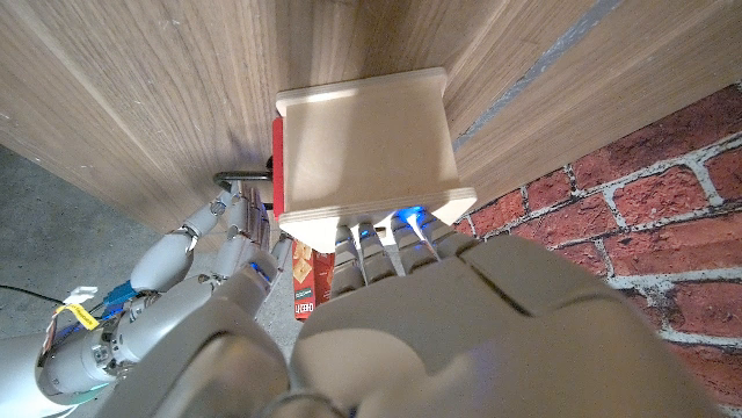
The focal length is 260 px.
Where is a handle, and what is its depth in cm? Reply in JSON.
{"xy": [238, 178], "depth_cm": 25.2}
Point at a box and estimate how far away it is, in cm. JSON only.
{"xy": [365, 138], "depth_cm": 19.6}
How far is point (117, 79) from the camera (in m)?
0.197
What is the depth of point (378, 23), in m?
0.177
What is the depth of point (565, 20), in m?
0.188
